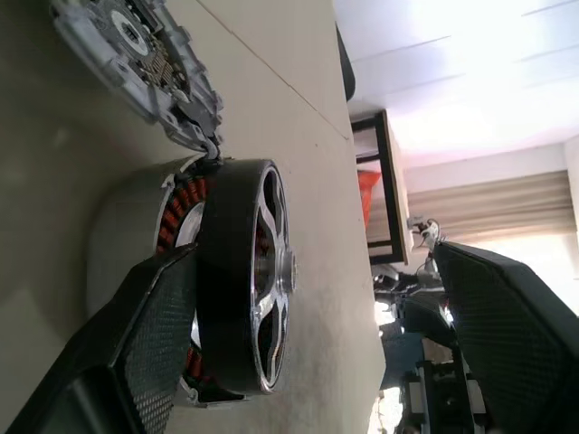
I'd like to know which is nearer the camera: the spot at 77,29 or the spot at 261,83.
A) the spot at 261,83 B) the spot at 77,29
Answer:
B
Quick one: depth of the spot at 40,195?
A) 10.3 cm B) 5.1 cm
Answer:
A
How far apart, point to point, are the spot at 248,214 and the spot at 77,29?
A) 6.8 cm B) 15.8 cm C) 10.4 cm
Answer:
A
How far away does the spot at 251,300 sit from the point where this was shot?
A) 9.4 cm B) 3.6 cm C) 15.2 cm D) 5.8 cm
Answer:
A
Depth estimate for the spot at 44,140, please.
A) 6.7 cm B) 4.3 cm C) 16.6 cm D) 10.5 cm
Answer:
D
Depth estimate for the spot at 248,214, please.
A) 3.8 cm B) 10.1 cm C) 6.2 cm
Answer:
B
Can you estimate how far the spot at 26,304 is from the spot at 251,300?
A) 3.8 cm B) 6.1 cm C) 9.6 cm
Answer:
B
